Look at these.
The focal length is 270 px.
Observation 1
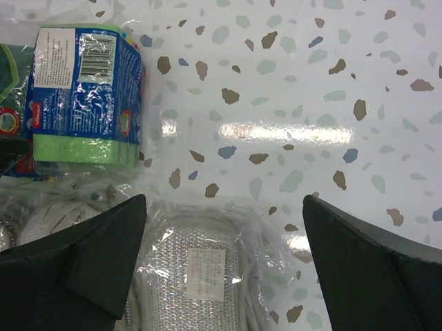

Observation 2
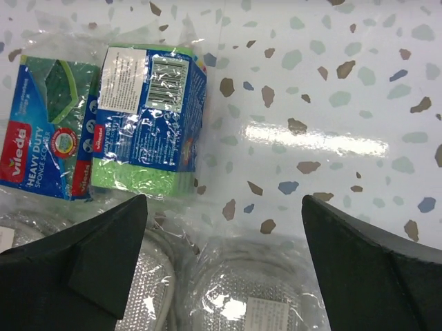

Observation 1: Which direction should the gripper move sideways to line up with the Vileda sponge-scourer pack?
left
